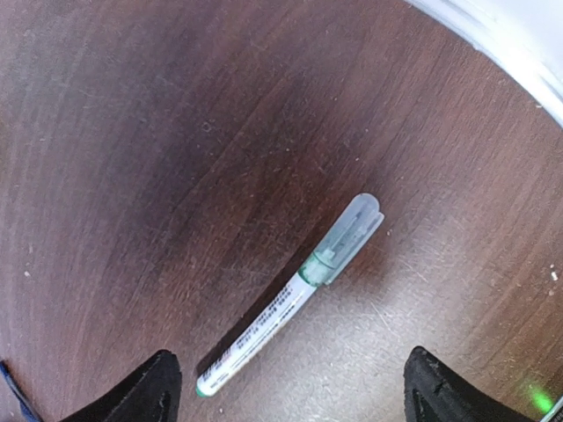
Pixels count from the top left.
Measure the straight-line distance from the pen at pixel (290, 299) to the surface at (62, 271). Give it in mm.
142 millimeters
Guess how far the surface at (221, 124) is from the lens. Give it in mm.
It's about 125 millimeters away.
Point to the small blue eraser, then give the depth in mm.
I don't see any small blue eraser in this image.
please estimate depth for the surface at (371, 315)
Give it in mm.
Roughly 129 millimeters.
